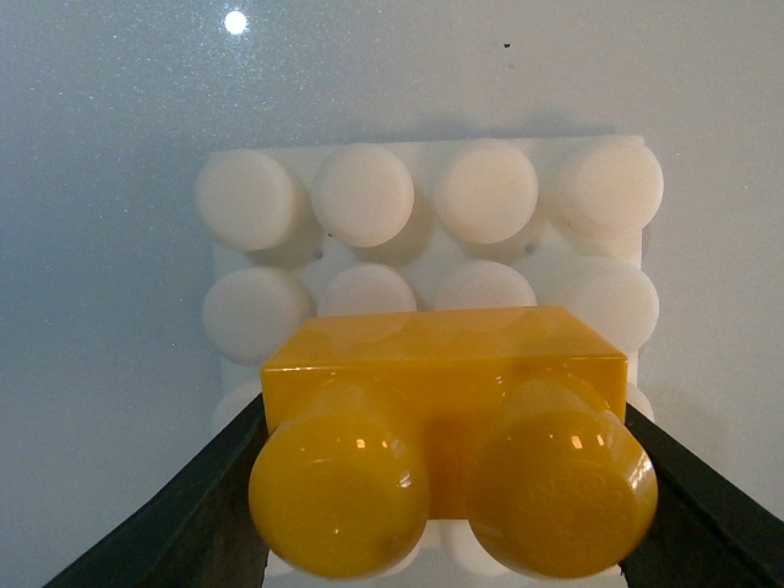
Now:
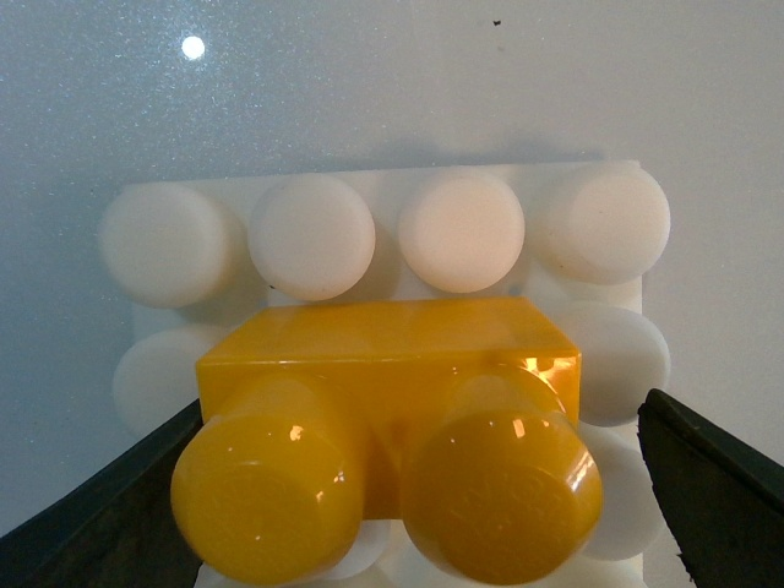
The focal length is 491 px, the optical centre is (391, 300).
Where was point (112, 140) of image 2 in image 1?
[191, 110]
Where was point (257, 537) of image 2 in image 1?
moved
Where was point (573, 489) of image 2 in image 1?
moved
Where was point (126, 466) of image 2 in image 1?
on the gripper
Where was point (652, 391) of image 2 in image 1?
on the gripper
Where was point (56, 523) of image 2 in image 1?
on the gripper
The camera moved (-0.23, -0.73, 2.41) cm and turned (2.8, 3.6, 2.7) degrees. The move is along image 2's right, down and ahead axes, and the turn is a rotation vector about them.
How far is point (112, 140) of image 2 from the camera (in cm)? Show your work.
Same point in image 1: (191, 110)
Lens distortion: small
Corrected for the turn = (191, 110) rotated by (-2.8, -3.6, -2.7) degrees = (150, 143)
Disparity in x = 150 - 112 = 38 px
Pixels from centre = 150 - 391 = -241 px
Depth = (focal length · move right - pixels from centre · move ahead) / disparity = (491 · (-0.23) - (-241) · 2.41) / 38 = (-112.93 - (-580.81)) / 38 = 467.88 / 38 = 12.3 cm
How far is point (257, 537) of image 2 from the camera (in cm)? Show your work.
Same point in image 1: it moved, so can't triangulate
Estimated depth ≈ 6.2 cm
